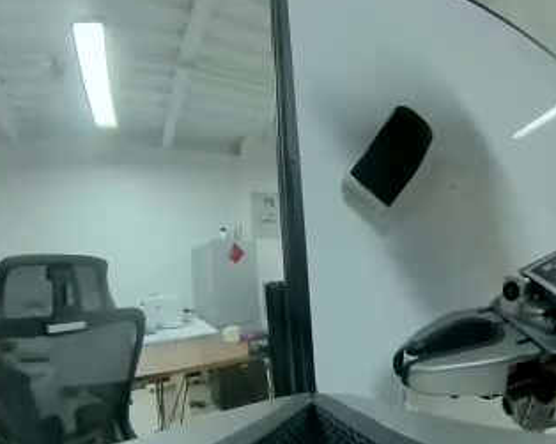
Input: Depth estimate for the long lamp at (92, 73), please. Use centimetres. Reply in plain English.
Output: From the viewpoint of this photo, the long lamp at (92, 73) is 157.8 cm away.
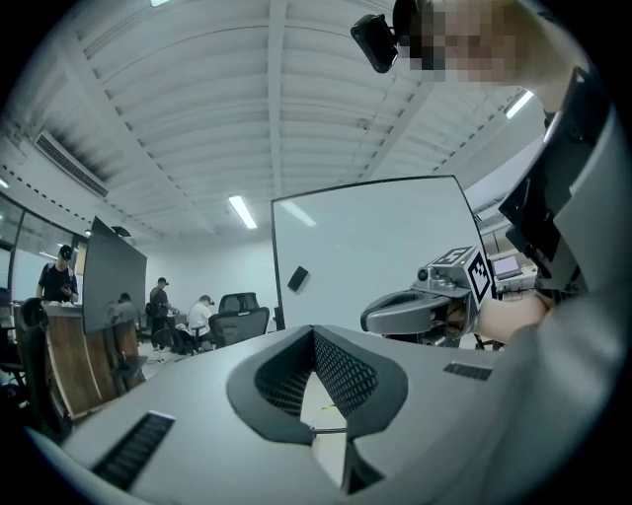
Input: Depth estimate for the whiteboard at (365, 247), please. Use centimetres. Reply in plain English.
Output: From the viewpoint of this photo, the whiteboard at (365, 247) is 69.4 cm away.
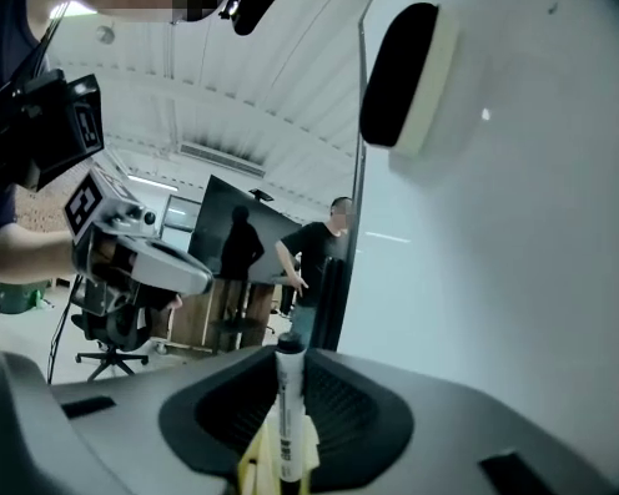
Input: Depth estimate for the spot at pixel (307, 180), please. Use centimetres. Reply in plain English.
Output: From the viewpoint of this photo, the spot at pixel (307, 180) is 355.2 cm away.
